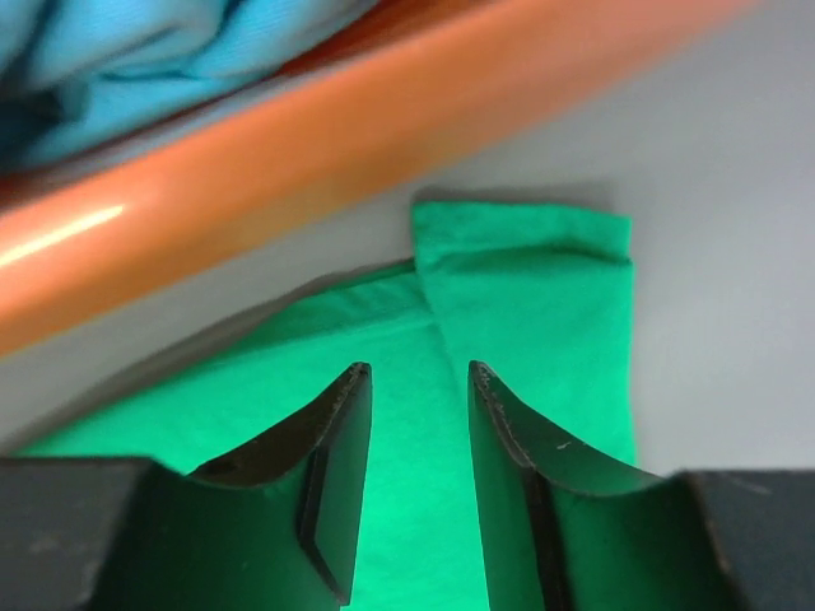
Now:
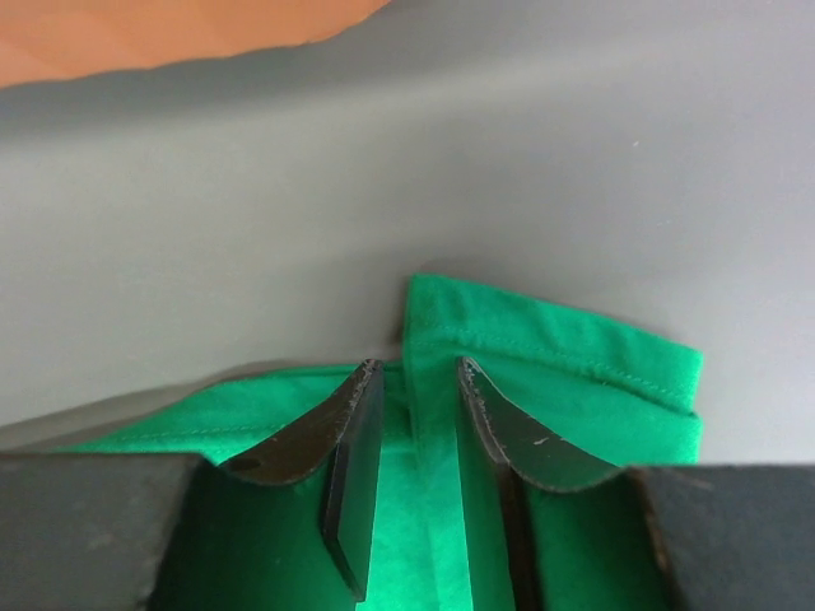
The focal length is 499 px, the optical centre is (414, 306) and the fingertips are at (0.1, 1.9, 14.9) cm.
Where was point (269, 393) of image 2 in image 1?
[329, 302]
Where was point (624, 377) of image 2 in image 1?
[575, 245]
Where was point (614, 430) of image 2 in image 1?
[572, 284]
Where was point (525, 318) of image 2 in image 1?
[500, 224]
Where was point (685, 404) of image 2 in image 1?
[621, 254]
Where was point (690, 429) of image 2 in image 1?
[626, 273]
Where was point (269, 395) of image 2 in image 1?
[329, 303]
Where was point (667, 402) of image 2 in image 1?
[608, 256]
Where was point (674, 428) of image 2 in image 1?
[615, 274]
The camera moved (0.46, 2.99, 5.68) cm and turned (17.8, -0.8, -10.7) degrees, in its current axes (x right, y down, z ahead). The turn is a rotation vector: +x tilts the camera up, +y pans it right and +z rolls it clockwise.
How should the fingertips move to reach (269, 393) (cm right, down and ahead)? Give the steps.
Same point in image 1: (329, 302)
Lens distortion: small
Without the rotation = (329, 302) rotated by (-17.8, 0.8, 10.7) degrees = (320, 444)
Disparity in x = 320 − 269 = 51 px
Pixels from centre = 320 − 414 = -94 px
Depth = (focal length × move right − pixels from centre × move ahead) ÷ disparity = (499 × 0.46 − (-94) × 5.68) ÷ 51 = (229.54 − (-533.92)) ÷ 51 = 763.46 ÷ 51 = 15.0 cm
Right of the camera = (x − centre x) × depth ÷ focal length = (269 − 414) × 15.0 ÷ 499 = -4.4 cm
Down from the camera = (y − centre y) × depth ÷ focal length = (393 − 306) × 15.0 ÷ 499 = 2.6 cm
Offset = (right, down, depth) − fingertips = (-4.4, 2.6, 15.0) − (0.1, 1.9, 14.9) = (-4.5, 0.7, 0.1) cm
Between the fingers? maybe
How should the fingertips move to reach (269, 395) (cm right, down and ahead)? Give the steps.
Same point in image 1: (329, 303)
Lens distortion: small
Without the rotation = (329, 303) rotated by (-17.8, 0.8, 10.7) degrees = (320, 446)
Disparity in x = 320 − 269 = 51 px
Pixels from centre = 320 − 414 = -94 px
Depth = (focal length × move right − pixels from centre × move ahead) ÷ disparity = (499 × 0.46 − (-94) × 5.68) ÷ 51 = (229.54 − (-533.92)) ÷ 51 = 763.46 ÷ 51 = 15.0 cm
Right of the camera = (x − centre x) × depth ÷ focal length = (269 − 414) × 15.0 ÷ 499 = -4.4 cm
Down from the camera = (y − centre y) × depth ÷ focal length = (395 − 306) × 15.0 ÷ 499 = 2.7 cm
Offset = (right, down, depth) − fingertips = (-4.4, 2.7, 15.0) − (0.1, 1.9, 14.9) = (-4.5, 0.8, 0.1) cm
Between the fingers? maybe
